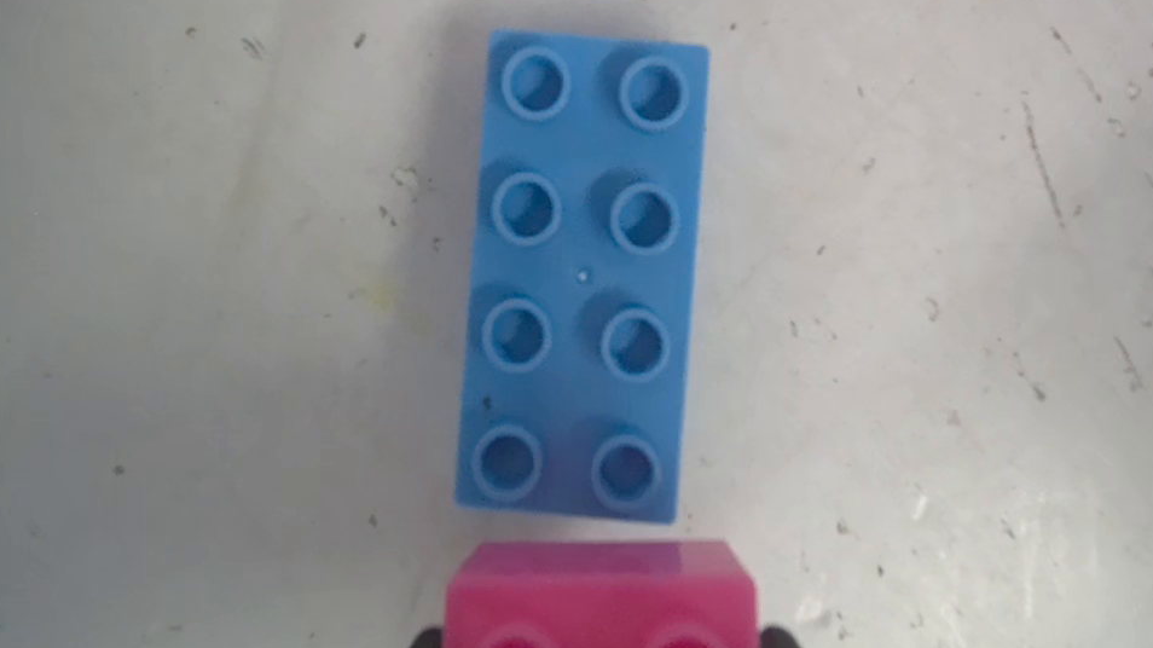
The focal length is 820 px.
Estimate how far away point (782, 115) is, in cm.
13.3
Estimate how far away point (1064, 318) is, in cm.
13.2
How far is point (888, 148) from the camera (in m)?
0.132
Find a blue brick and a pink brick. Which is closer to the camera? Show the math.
Blue brick: at (594, 108), depth ≈ 11.4 cm
Pink brick: at (601, 641), depth ≈ 8.5 cm
Compare the depths: 8.5 < 11.4
Answer: pink brick
